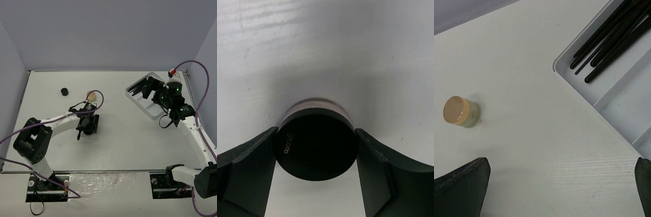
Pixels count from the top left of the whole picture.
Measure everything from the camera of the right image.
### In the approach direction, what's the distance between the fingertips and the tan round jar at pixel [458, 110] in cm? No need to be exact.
25 centimetres

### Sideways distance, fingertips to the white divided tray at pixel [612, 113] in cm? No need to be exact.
8 centimetres to the right

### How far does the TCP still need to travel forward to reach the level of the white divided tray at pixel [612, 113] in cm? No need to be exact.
18 centimetres

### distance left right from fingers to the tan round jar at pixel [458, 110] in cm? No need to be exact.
20 centimetres to the left

